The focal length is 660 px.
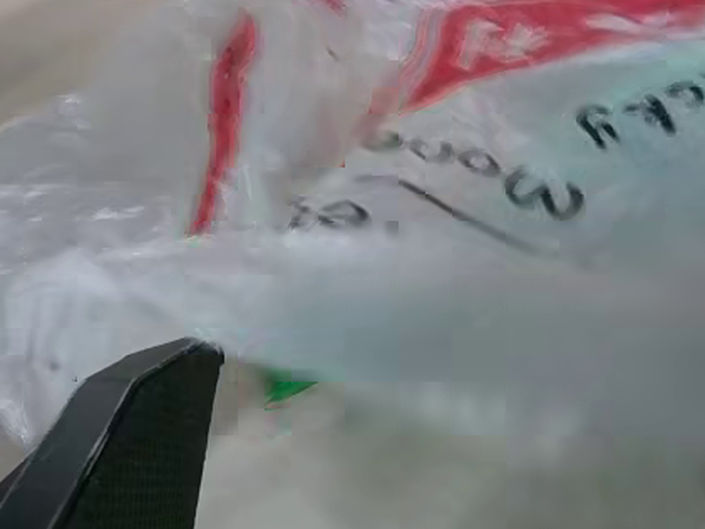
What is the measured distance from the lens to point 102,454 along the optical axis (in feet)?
0.209

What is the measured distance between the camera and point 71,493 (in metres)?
0.060

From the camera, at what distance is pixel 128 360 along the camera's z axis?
82 millimetres

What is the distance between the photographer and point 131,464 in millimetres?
69
